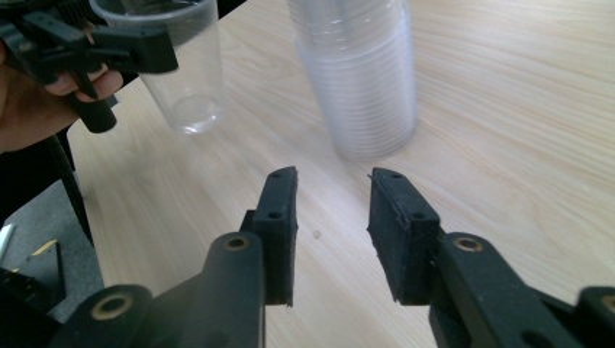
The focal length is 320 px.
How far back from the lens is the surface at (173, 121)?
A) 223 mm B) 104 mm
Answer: A
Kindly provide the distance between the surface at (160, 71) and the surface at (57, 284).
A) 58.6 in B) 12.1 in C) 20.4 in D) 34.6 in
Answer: A
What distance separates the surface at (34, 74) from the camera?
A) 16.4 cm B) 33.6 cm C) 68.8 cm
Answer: A
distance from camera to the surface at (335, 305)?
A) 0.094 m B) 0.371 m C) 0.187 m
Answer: C
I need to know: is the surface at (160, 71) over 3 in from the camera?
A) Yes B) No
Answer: A
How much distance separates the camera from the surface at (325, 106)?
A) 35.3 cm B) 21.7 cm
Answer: B
